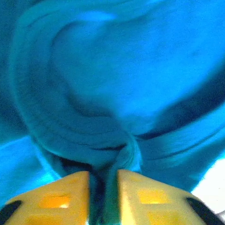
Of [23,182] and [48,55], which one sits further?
[23,182]

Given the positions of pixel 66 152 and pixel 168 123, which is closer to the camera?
pixel 66 152

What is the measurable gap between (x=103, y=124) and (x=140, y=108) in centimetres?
3.0

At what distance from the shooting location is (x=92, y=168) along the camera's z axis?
0.11m

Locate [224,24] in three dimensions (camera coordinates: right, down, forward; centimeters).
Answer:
(7.4, -5.9, 12.6)

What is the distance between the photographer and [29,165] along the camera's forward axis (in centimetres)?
12.5

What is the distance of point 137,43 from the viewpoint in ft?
0.37

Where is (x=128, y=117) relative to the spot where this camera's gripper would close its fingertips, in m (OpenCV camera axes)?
(0.016, -0.031, 0.035)

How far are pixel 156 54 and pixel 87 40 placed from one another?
0.05 m

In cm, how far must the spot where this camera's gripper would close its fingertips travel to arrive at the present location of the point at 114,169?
0.9

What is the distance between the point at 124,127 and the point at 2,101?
3.15 inches

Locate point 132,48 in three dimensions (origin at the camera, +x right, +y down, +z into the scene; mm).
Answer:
(12, -39, 113)

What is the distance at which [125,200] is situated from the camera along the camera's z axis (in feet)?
0.22

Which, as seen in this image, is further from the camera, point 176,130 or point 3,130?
point 176,130

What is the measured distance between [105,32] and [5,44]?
56mm

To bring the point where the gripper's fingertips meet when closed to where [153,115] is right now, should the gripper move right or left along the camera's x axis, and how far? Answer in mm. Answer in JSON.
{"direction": "right", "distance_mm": 34}

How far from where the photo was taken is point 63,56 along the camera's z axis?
10.5 centimetres

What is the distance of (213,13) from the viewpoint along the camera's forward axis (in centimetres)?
12.0

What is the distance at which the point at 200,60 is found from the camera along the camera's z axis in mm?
132

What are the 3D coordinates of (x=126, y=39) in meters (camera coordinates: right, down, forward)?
(0.008, -0.044, 0.110)

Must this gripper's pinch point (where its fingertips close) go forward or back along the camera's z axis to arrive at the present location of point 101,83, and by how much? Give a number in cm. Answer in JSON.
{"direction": "forward", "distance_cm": 2.2}

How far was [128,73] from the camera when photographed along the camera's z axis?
11.8 cm

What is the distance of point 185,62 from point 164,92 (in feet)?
0.08

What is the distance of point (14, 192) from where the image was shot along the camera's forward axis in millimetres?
125
